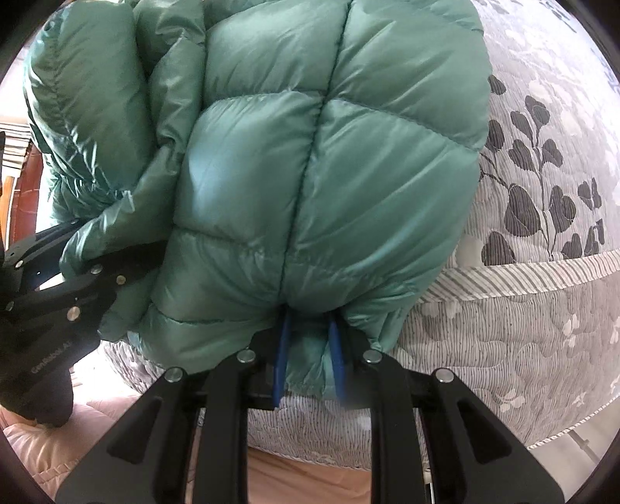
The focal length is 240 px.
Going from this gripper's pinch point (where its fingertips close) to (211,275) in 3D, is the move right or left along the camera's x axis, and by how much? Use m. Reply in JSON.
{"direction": "left", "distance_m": 0.038}

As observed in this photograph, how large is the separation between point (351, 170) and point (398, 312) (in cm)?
7.0

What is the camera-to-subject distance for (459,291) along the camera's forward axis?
0.401ft

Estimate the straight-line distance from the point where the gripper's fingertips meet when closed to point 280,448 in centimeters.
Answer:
14.4

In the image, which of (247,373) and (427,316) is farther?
(427,316)

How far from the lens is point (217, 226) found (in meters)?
0.078

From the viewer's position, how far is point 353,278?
8.6cm

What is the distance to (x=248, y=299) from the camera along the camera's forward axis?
9.3cm

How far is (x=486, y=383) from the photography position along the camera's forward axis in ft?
0.356

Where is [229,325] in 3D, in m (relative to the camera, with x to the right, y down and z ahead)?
(-0.037, 0.034, 0.105)

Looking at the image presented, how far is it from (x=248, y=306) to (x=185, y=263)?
32 mm

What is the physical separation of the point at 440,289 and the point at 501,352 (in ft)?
0.220

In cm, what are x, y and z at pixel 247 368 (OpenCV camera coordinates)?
(-2.0, 3.8, 7.0)

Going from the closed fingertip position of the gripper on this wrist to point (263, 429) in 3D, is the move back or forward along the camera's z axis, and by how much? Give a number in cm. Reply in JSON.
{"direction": "forward", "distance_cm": 3.3}

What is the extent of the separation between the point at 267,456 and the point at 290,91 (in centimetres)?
26.8

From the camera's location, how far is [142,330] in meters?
0.108

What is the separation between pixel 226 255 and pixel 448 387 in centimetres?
8.9

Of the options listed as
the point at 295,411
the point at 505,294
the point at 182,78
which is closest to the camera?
the point at 182,78

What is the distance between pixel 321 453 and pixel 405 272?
17.2 centimetres

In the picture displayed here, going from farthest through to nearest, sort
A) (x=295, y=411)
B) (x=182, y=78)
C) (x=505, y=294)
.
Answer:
(x=295, y=411) → (x=505, y=294) → (x=182, y=78)

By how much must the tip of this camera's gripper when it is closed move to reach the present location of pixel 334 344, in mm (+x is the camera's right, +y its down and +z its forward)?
(10, -1, -40)

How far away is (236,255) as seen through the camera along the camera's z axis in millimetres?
83

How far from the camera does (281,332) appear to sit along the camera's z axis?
0.093 meters

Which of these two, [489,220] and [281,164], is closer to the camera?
[281,164]

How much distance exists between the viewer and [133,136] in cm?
7.0

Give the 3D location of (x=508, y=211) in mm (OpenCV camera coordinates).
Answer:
(129, -28, 110)
